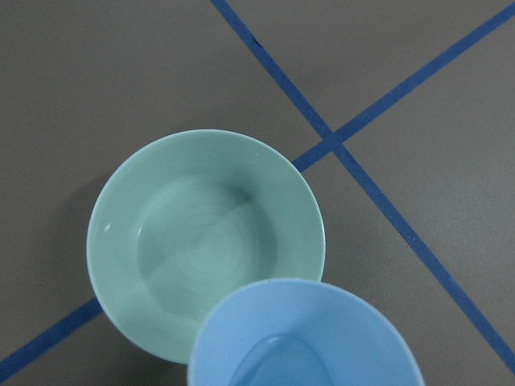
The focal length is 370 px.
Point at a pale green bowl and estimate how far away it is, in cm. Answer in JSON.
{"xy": [206, 213], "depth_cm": 23.3}
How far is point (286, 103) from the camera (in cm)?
26.9
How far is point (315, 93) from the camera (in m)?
0.275
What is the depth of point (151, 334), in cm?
18.5
